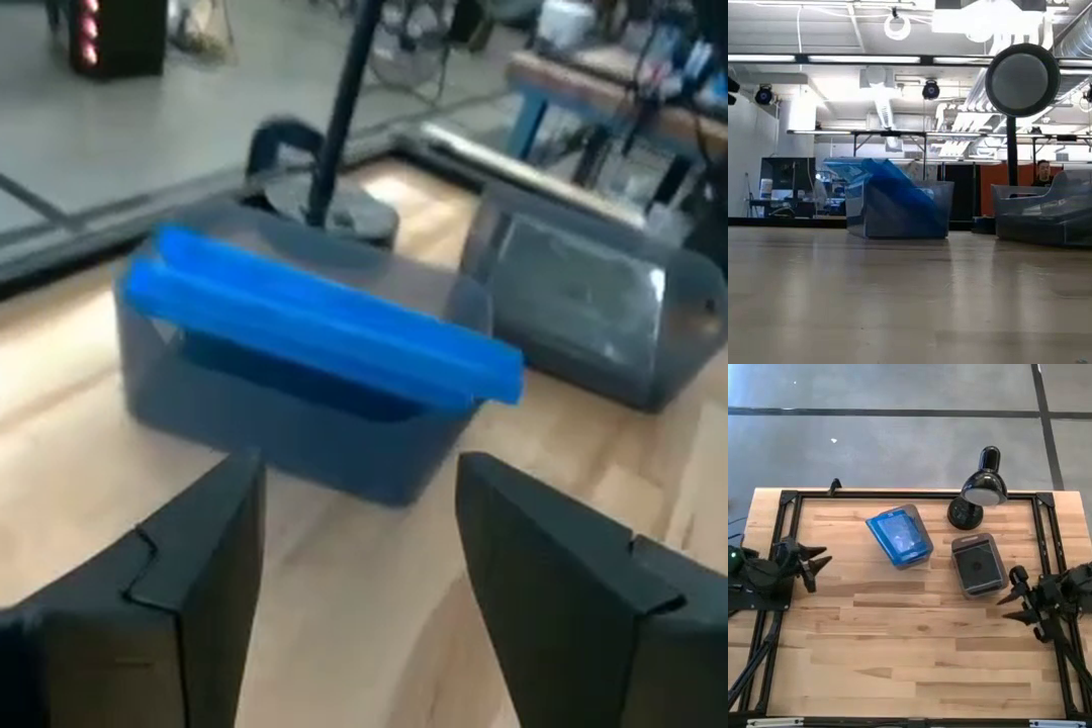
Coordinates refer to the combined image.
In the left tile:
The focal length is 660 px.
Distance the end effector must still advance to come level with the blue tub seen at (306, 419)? approx. 20.8 centimeters
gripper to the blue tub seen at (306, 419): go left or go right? left
